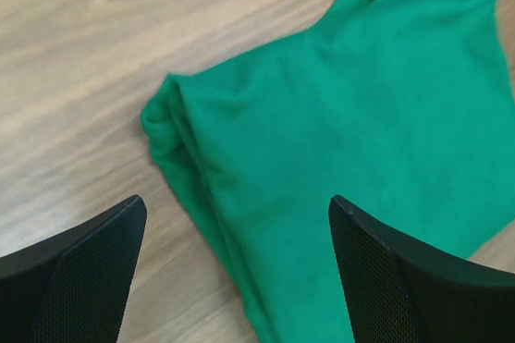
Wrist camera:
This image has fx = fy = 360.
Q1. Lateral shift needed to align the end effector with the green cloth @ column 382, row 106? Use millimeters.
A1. From here, 98 mm to the right.

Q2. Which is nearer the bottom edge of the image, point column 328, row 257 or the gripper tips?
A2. Point column 328, row 257 is closer to the bottom edge than the gripper tips.

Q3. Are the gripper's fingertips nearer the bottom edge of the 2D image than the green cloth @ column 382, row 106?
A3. Yes.

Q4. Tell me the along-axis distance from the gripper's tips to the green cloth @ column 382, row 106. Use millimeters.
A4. The green cloth @ column 382, row 106: 106 mm.

